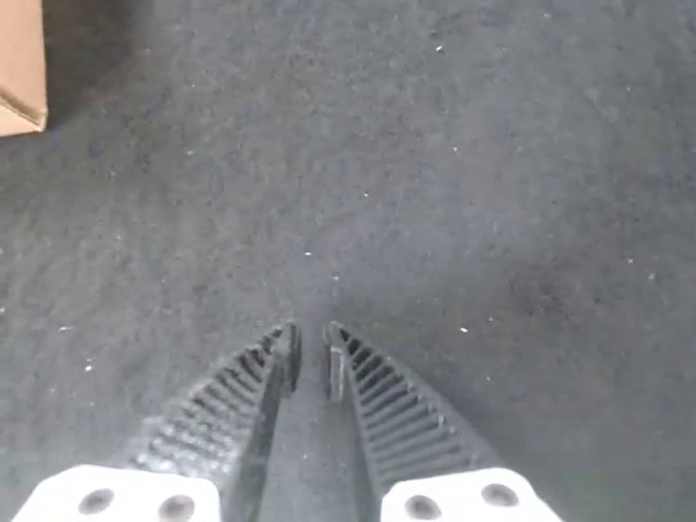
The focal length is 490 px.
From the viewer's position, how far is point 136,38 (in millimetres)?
159

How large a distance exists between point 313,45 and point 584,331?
0.375 feet

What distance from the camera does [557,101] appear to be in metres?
0.14

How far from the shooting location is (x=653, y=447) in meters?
0.13

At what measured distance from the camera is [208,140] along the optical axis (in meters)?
0.15

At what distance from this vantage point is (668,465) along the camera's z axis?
13.0 centimetres

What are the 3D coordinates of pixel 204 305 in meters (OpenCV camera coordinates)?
(-0.037, 0.013, 0.138)

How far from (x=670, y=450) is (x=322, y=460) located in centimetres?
9.2

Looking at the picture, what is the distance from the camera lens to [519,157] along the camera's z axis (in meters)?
0.14

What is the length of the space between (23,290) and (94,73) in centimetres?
7.2

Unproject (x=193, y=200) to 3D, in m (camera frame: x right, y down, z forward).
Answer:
(-0.042, -0.016, 0.143)

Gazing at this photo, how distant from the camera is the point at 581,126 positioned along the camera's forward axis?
141 mm

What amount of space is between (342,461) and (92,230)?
9.6 centimetres

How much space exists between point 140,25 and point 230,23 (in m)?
0.03

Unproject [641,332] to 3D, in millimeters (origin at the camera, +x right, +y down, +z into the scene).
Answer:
(81, 20, 134)

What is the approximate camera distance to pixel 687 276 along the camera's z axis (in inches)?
5.27

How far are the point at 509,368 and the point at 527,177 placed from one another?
0.05 m

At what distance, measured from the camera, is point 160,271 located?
0.14 m
